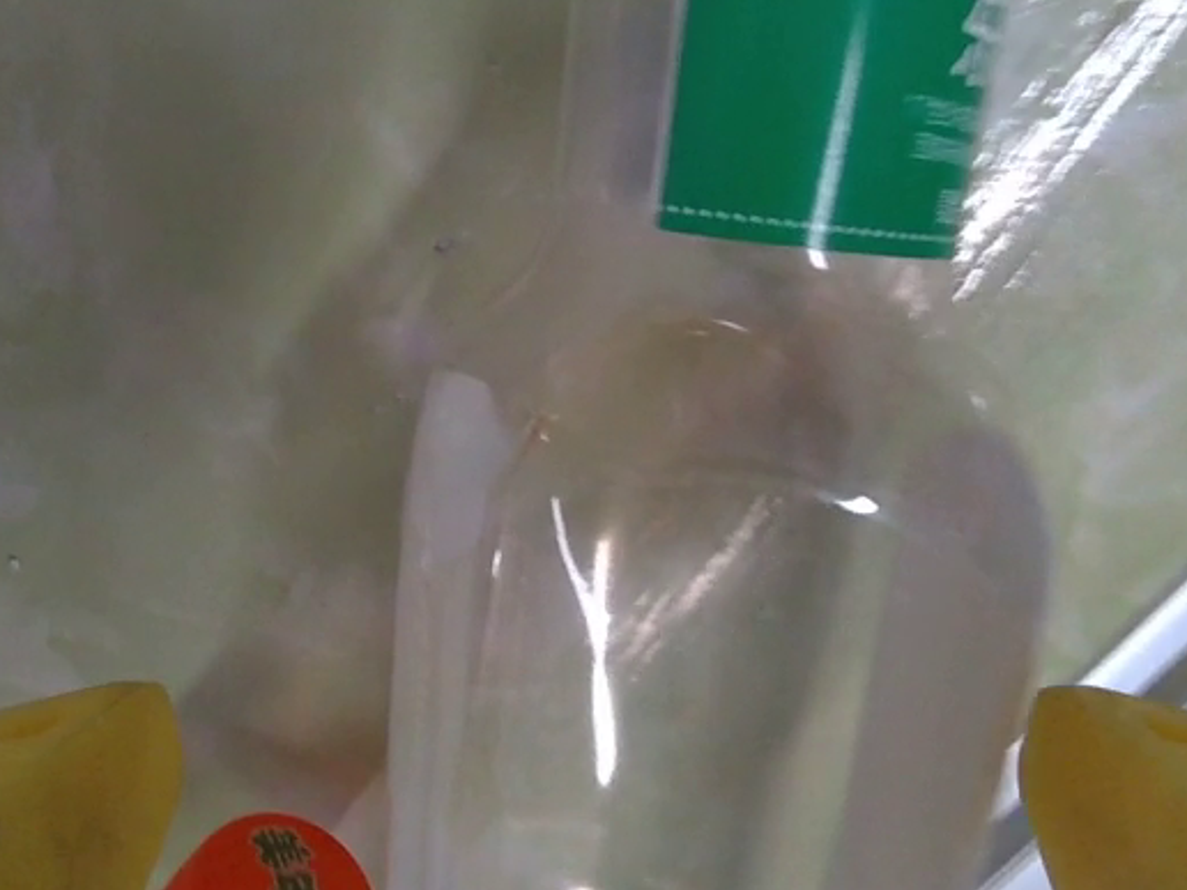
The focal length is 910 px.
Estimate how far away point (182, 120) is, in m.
0.120
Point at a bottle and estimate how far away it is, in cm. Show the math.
Position in the image: (762, 553)
Endpoints: (534, 364), (1019, 459)
Size in the image = √((1019 - 534)² + (459 - 364)²) = 494 px
Real size ≈ 7.2 cm
Depth = focal length × real size / size in the image = 910 × 7.2 / 494 = 13.3 cm
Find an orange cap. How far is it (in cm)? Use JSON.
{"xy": [272, 881], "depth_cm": 12.5}
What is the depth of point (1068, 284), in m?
0.123
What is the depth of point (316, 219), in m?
0.123
